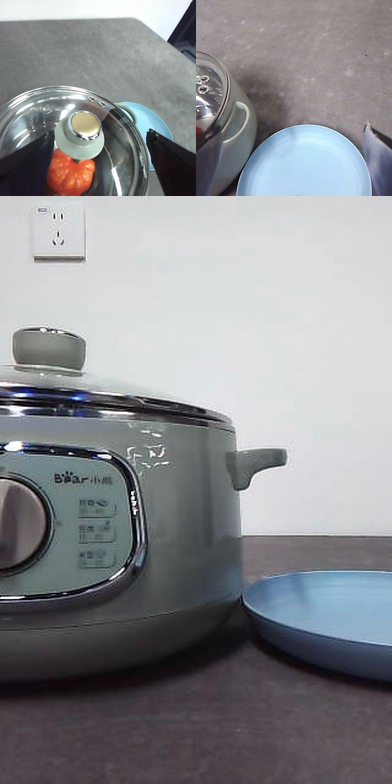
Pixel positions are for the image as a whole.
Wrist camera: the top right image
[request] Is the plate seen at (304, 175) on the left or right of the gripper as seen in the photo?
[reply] Right
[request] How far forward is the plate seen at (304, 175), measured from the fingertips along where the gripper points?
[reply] 21.1 centimetres
